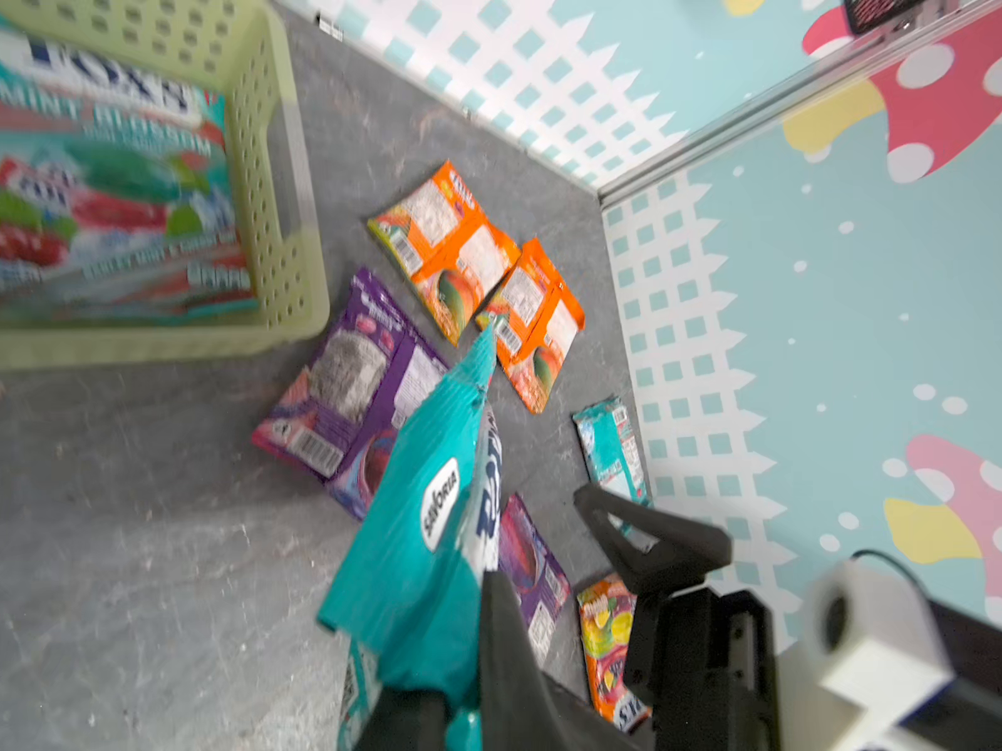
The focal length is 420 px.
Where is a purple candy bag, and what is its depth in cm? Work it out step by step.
Pixel: (374, 371)
Edges: (311, 470), (408, 319)
Span in pixels = sqrt((408 - 311)^2 + (470 - 319)^2) = 179 px
Actual span ≈ 14.8 cm
Distance from the camera = focal length * actual span / span in pixels = 420 * 14.8 / 179 = 34.7 cm
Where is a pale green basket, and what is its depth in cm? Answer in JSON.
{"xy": [216, 42], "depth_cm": 27.9}
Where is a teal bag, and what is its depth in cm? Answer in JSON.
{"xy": [404, 598], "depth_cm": 7.1}
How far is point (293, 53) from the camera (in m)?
0.375
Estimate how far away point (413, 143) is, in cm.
45.8
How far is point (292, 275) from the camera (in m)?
0.260
